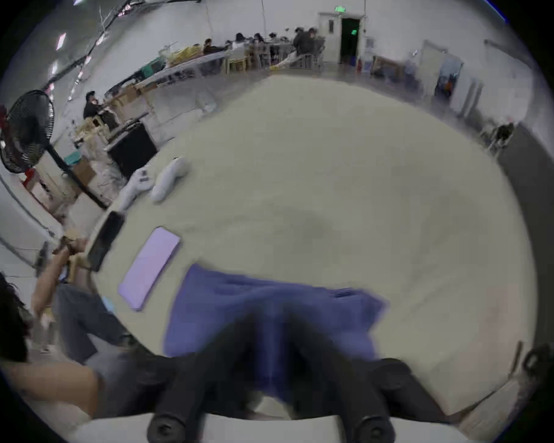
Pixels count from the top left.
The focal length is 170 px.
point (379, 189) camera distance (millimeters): 351
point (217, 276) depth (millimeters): 255
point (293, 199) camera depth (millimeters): 342
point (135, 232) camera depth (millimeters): 312
